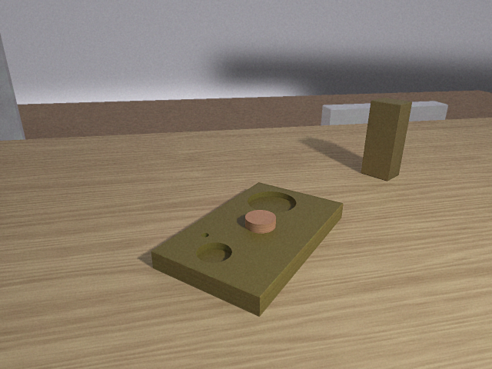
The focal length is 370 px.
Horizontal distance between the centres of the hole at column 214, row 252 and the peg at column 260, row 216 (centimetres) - 5.0cm
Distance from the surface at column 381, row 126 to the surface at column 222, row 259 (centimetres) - 24.6cm
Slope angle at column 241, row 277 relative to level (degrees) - 0°
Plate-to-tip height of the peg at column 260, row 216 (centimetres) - 0.8cm
